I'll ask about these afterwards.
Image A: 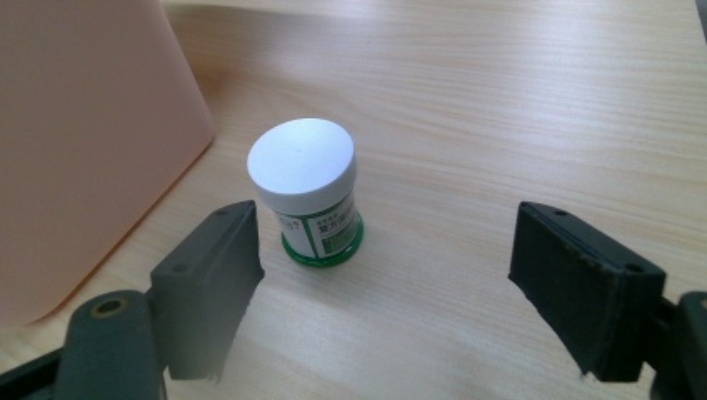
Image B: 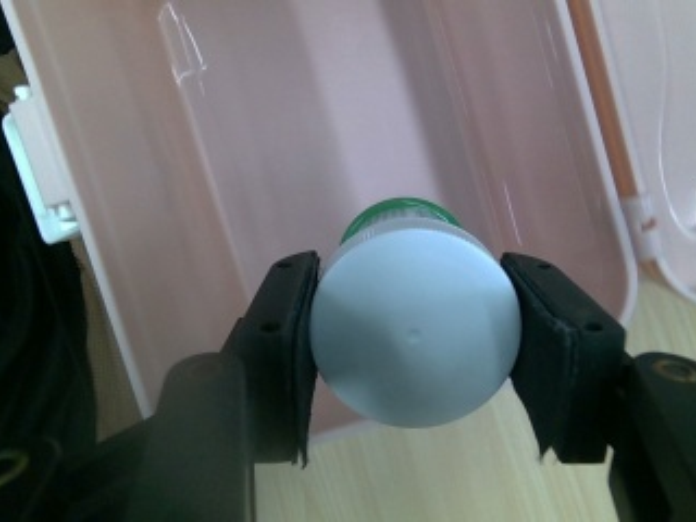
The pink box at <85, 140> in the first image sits 15.2 cm from the camera.
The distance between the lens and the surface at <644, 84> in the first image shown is 22.3 cm.
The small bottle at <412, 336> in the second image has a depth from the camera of 8.5 cm.
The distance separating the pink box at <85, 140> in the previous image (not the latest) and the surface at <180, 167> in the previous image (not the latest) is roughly 5.8 cm.
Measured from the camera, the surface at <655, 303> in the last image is 26.6 cm away.
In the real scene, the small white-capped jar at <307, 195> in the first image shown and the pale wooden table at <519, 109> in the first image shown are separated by 16.1 cm, point to point.
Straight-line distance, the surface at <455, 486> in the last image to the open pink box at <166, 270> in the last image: 21.1 cm.
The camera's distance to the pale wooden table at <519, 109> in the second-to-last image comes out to 22.0 cm.
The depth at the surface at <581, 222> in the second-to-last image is 8.3 cm.
